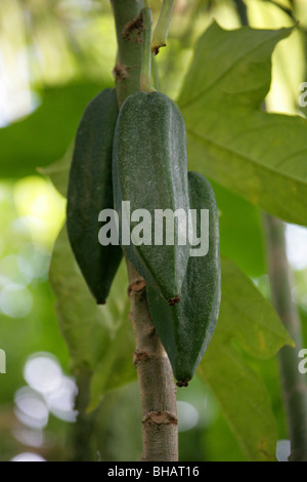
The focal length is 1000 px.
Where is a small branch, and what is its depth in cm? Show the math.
Pixel: (151, 378)
Edge pixels: (127, 262), (166, 460)
Span in the image = √((166 - 127)² + (460 - 262)²) = 202 px
Physical span ≈ 15.6 cm
Distance = focal length · physical span / span in the image = 1000 · 15.6 / 202 = 77.2 cm
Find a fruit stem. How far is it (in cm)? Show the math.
Pixel: (146, 52)
Edge pixels: (146, 8), (146, 90)
Span in the image = 90 - 8 = 82 px
Physical span ≈ 6.8 cm
Distance = focal length · physical span / span in the image = 1000 · 6.8 / 82 = 82.9 cm
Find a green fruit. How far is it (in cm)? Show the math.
Pixel: (93, 194)
Edge pixels: (95, 298), (101, 91)
Span in the image = √((101 - 95)² + (298 - 91)²) = 207 px
Physical span ≈ 17.8 cm
Distance = focal length · physical span / span in the image = 1000 · 17.8 / 207 = 86.0 cm
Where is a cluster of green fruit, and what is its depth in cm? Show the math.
Pixel: (149, 186)
Edge pixels: (106, 89), (190, 378)
Span in the image = √((190 - 106)² + (378 - 89)²) = 301 px
Physical span ≈ 23.2 cm
Distance = focal length · physical span / span in the image = 1000 · 23.2 / 301 = 77.1 cm
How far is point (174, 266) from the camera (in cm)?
72.7
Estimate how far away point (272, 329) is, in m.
1.007
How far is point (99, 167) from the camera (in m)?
0.860
